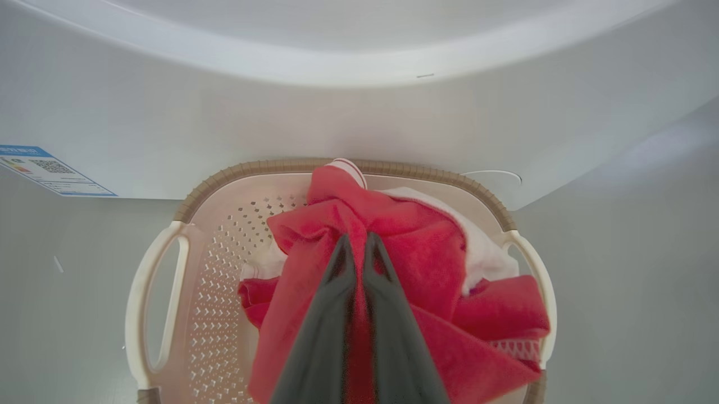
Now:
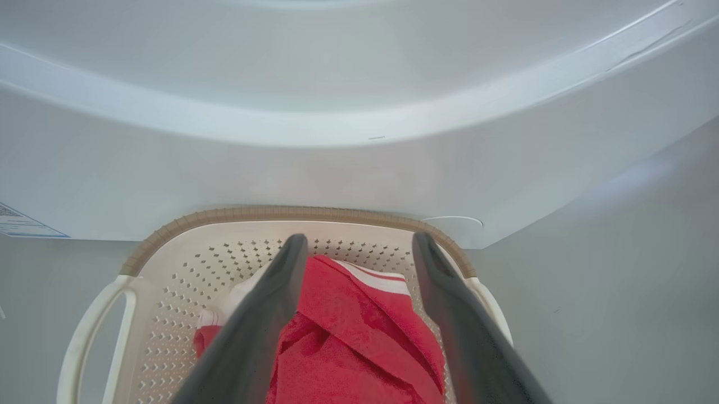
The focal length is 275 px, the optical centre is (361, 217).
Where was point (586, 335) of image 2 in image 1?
[621, 304]
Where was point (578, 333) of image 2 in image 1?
[613, 301]
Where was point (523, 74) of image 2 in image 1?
[577, 13]
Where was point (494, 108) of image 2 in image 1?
[544, 52]
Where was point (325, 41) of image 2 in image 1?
out of view
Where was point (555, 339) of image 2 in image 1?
[588, 306]
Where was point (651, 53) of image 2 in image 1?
out of view
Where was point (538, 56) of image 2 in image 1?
out of view
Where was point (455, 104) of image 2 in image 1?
[504, 48]
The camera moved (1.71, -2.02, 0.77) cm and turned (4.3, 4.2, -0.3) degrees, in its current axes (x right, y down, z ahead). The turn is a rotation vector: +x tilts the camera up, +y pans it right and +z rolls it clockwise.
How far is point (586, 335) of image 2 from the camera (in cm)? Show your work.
Same point in image 1: (621, 304)
Lens distortion: too large to triangulate
Depth ≈ 45.1 cm
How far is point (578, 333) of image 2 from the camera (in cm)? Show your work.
Same point in image 1: (613, 301)
Lens distortion: too large to triangulate
Depth ≈ 44.9 cm
